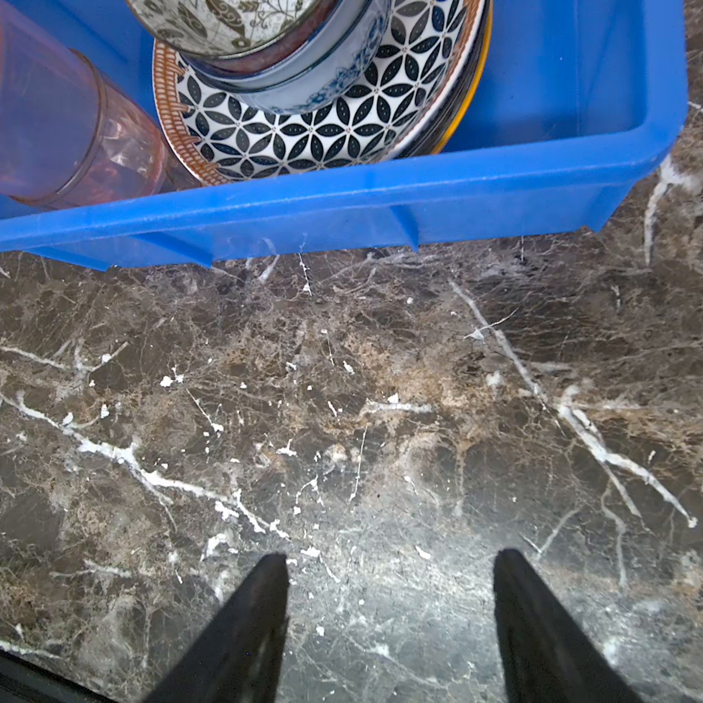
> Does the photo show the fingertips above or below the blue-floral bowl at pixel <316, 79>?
below
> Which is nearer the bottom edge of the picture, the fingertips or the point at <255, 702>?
the point at <255, 702>
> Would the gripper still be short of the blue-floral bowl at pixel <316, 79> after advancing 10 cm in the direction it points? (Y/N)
Y
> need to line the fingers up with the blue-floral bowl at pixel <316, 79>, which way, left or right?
left
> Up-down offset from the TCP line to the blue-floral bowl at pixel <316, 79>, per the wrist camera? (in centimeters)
up 11.0
